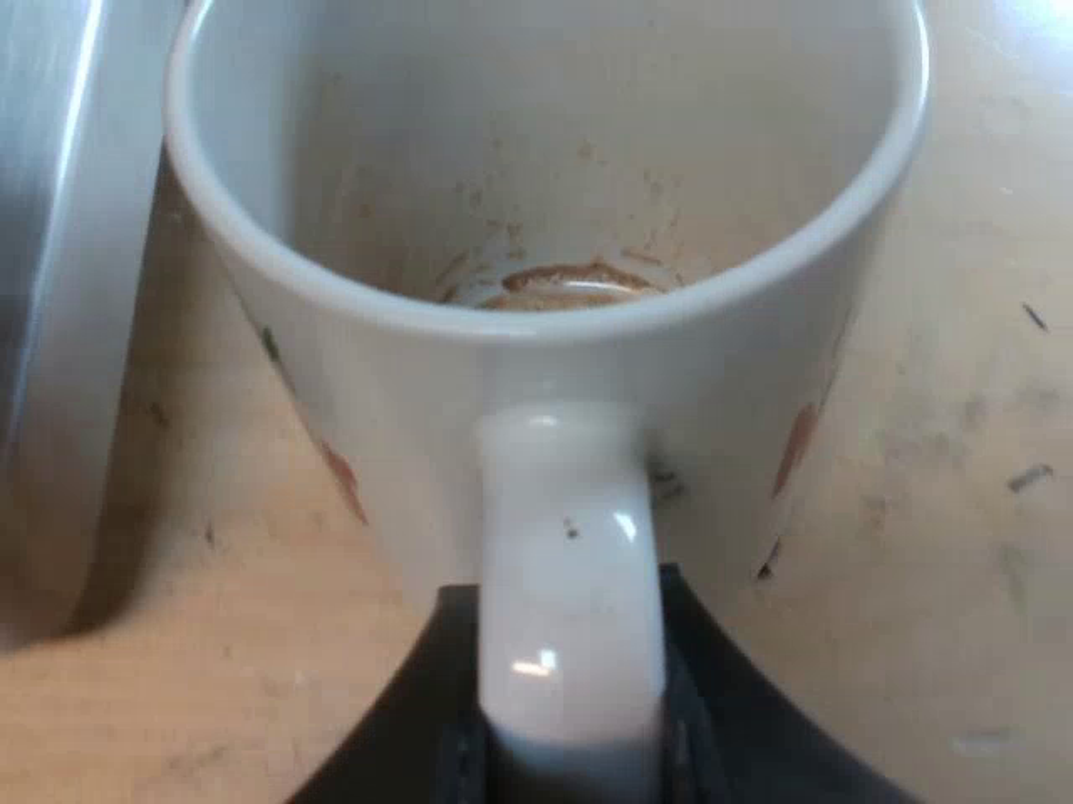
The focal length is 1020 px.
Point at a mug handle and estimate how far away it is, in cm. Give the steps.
Location: (572, 677)
Edge pixels: (480, 604), (659, 604)
Apparent size = 659 - 480 = 179 px
Physical size ≈ 1.6 cm
Distance = focal length × physical size / apparent size = 1020 × 1.6 / 179 = 9.1 cm
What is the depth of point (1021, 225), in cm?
22.7
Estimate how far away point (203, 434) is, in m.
0.205
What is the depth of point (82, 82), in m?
0.173
